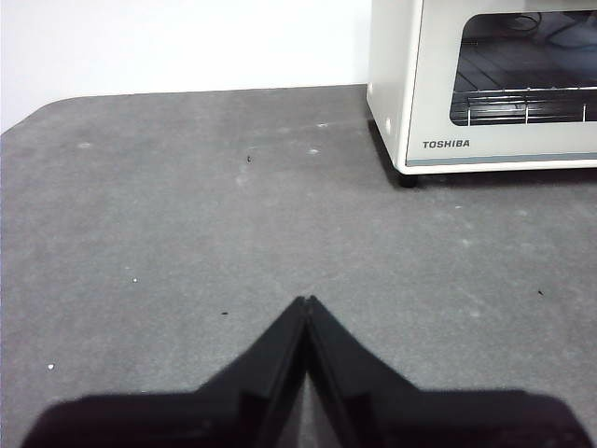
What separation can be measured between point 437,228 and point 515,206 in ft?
0.273

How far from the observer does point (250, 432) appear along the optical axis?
0.061 m

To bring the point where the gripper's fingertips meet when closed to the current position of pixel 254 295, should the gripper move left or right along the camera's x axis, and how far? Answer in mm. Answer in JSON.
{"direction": "left", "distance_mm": 38}

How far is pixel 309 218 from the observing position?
0.384 meters

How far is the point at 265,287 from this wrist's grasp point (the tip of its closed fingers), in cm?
19.0

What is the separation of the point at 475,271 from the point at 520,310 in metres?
0.044

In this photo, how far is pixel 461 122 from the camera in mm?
371

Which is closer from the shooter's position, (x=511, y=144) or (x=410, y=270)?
(x=410, y=270)

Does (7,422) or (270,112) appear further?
(270,112)

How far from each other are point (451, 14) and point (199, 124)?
371mm

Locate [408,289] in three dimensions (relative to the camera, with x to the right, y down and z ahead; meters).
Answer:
(0.074, 0.047, 0.304)

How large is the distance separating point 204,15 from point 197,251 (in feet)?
1.480

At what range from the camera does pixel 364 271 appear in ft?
1.058

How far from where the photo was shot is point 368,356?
0.302 feet

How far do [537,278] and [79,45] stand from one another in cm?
69.7

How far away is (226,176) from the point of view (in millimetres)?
456

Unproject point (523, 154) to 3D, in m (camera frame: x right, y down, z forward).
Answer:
(0.199, -0.064, 0.388)

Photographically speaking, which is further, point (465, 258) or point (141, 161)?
point (141, 161)

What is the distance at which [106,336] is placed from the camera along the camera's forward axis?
27.8 centimetres

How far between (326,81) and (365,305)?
508mm

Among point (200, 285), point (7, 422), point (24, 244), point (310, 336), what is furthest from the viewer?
point (24, 244)

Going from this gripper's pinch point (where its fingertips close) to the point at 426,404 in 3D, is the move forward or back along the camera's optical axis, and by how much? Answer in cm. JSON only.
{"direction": "back", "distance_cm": 6.8}

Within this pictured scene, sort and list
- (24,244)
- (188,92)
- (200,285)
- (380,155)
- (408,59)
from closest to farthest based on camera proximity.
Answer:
(200,285) → (408,59) → (24,244) → (380,155) → (188,92)

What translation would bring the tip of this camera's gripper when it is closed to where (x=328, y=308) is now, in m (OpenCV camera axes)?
(0.015, 0.028, 0.167)

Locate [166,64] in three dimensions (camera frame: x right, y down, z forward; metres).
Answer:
(-0.222, -0.255, 0.678)

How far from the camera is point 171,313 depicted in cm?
29.3

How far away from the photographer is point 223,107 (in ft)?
2.091
